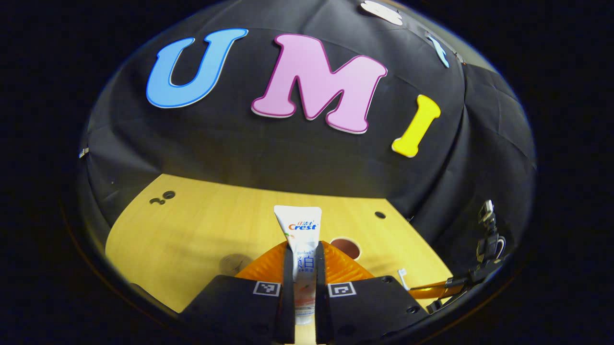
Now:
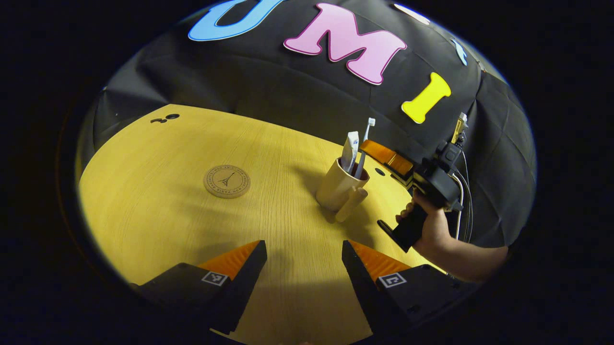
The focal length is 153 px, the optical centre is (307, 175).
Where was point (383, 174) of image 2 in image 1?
[384, 216]
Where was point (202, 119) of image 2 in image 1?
[198, 196]
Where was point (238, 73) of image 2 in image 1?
[218, 147]
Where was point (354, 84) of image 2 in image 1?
[339, 138]
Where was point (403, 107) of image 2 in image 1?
[393, 146]
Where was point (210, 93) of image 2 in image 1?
[198, 167]
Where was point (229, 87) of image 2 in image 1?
[214, 161]
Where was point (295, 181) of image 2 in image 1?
hidden
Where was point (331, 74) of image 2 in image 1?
[312, 135]
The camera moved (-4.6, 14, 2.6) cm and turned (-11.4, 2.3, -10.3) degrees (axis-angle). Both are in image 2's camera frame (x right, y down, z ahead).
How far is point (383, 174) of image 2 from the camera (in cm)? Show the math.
Same point in image 1: (384, 216)
Lens distortion: too large to triangulate
Depth ≈ 60.5 cm
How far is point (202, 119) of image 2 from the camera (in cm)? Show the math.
Same point in image 1: (198, 196)
Lens distortion: too large to triangulate
Depth ≈ 39.3 cm
